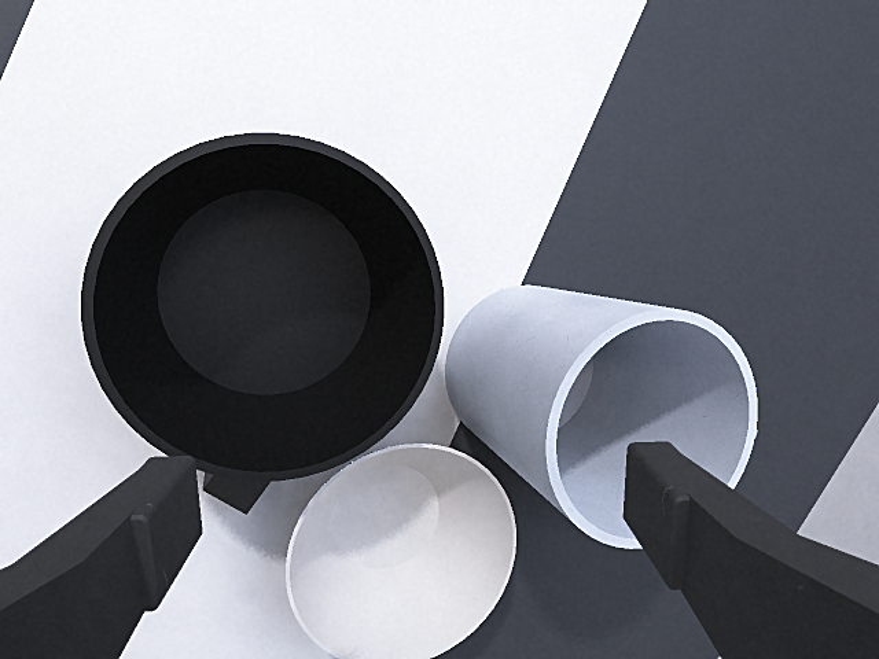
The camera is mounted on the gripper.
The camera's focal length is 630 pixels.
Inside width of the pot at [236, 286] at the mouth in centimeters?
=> 11.1
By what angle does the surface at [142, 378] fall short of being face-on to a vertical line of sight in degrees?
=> 83
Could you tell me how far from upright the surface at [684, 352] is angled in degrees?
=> 0
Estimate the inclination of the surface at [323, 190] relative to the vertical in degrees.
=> 12
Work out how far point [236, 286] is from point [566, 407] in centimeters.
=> 17.3
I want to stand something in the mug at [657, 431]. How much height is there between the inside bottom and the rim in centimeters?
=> 10.5
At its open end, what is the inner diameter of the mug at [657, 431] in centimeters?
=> 7.8
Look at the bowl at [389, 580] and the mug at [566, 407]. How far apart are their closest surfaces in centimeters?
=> 0.8
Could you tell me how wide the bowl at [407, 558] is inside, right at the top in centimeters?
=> 9.8
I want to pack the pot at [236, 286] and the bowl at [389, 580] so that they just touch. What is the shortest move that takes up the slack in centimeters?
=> 1.3
